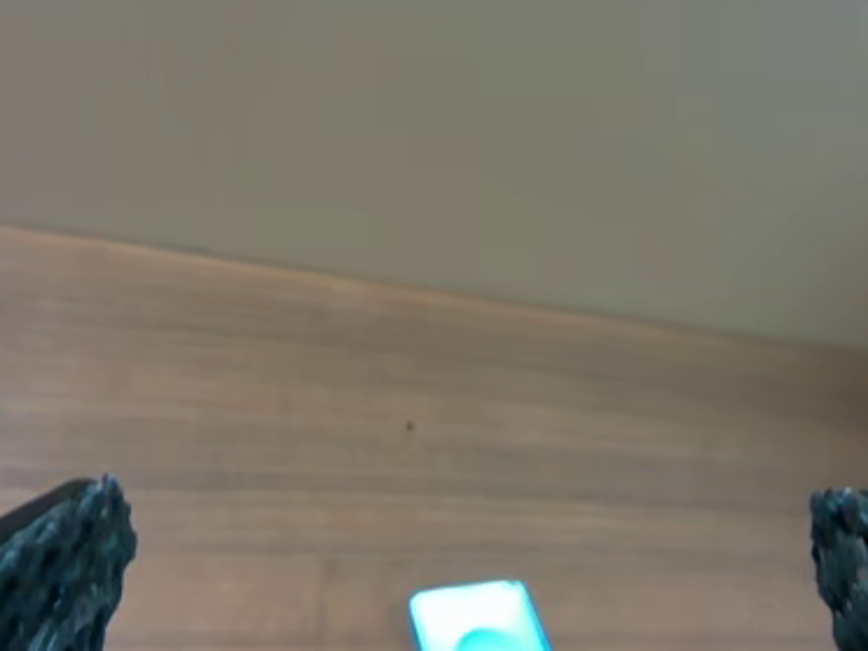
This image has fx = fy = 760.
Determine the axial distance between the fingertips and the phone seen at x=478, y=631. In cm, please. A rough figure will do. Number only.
20
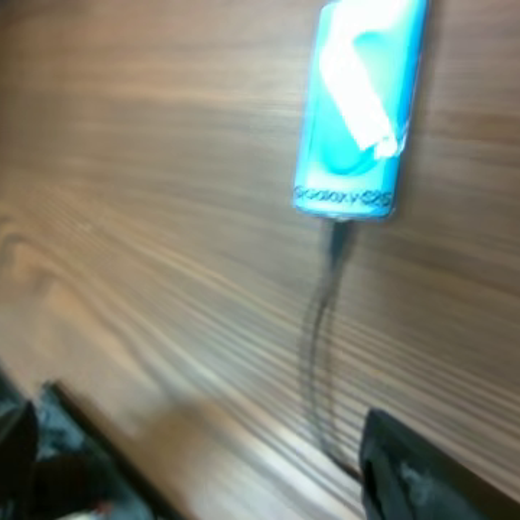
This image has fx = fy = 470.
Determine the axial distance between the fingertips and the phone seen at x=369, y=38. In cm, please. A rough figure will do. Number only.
26
